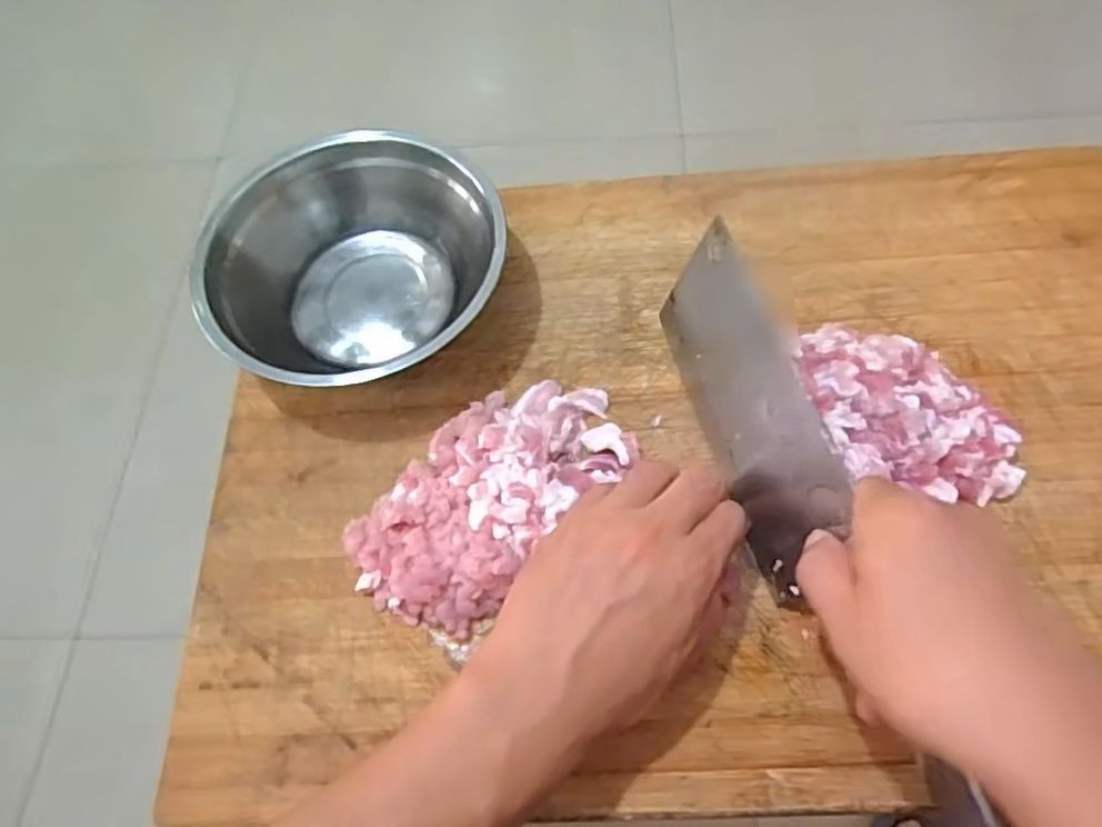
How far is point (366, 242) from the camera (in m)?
0.385
